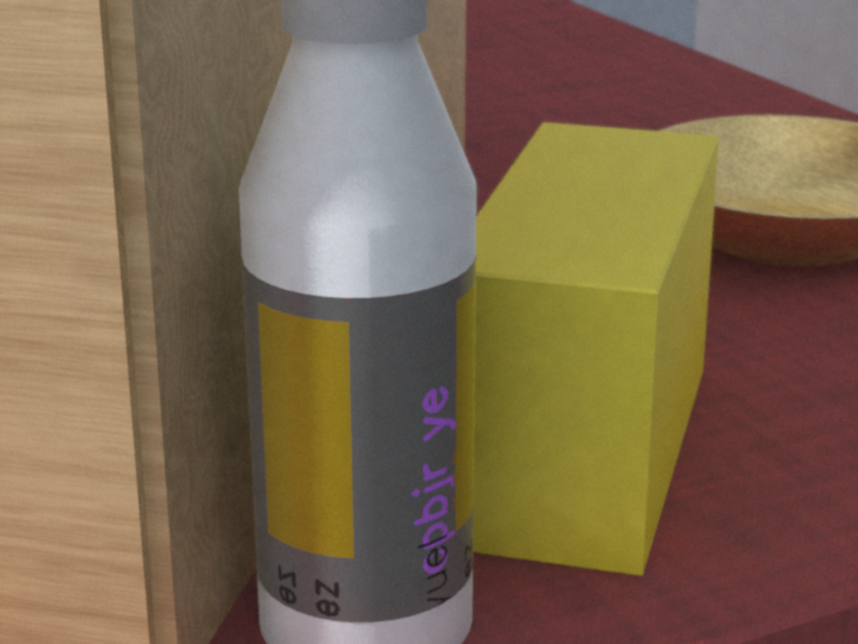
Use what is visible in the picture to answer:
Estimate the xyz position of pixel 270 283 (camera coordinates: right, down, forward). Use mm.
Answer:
(-33, -8, 363)

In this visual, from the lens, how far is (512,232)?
436mm

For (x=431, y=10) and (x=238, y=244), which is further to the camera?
(x=431, y=10)

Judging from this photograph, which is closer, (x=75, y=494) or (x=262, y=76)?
(x=75, y=494)

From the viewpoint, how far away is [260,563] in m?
0.40

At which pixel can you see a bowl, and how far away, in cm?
(786,184), 67.8 cm

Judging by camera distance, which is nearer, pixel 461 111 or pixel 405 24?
pixel 405 24

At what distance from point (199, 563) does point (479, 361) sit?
0.08 m

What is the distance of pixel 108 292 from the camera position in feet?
1.15

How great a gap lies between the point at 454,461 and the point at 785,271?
0.881ft

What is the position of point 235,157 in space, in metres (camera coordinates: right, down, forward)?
(-0.044, -0.037, 0.393)

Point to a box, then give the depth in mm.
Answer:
(588, 340), 411 mm

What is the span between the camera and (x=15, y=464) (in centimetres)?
37.3

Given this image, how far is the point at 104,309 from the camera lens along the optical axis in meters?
0.35

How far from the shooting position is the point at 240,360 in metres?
0.41

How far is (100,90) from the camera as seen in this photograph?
333 millimetres

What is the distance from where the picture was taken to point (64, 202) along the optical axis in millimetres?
345

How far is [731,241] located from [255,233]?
0.923ft

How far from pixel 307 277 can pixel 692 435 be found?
18.2 cm
